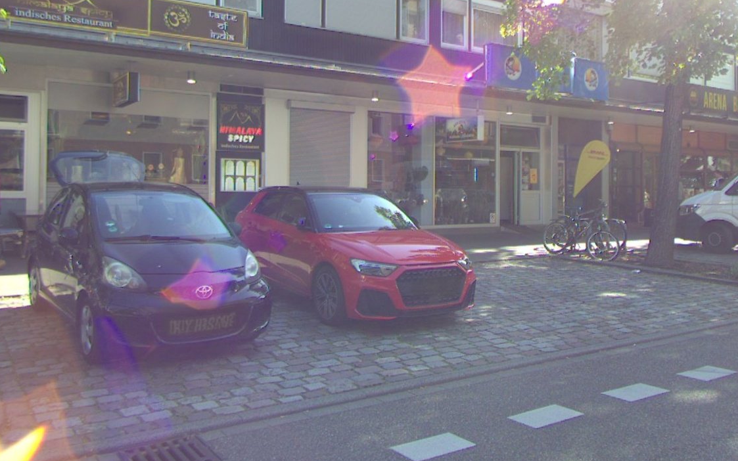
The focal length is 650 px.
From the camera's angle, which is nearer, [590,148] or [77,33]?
[77,33]

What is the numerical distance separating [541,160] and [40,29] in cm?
1450

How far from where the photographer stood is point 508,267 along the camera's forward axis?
11.2 metres

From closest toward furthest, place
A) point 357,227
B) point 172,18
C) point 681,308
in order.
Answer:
point 357,227 → point 681,308 → point 172,18

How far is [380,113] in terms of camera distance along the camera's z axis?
61.1 ft

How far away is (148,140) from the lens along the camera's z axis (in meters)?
18.1

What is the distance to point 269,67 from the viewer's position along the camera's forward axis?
40.9ft

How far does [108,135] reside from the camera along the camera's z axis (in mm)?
19243

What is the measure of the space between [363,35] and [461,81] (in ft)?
11.1

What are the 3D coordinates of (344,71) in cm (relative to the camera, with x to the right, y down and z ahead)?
(-51, -321, 1333)

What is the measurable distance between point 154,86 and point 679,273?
34.4 ft

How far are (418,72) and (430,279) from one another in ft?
36.5

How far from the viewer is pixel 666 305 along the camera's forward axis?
8.38 metres

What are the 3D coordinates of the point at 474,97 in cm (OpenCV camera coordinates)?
(268, -326, 1637)

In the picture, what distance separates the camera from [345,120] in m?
15.8

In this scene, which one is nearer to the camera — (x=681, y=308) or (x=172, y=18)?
(x=681, y=308)

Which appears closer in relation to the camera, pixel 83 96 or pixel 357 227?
pixel 357 227

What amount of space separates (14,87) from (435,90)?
9131 millimetres

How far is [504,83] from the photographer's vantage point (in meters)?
15.9

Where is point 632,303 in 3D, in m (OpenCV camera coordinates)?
(3.36, 0.88, 8.50)

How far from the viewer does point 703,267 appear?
1161 cm

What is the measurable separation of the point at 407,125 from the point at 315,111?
10.8ft

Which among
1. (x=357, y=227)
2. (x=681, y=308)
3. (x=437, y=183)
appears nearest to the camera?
(x=357, y=227)
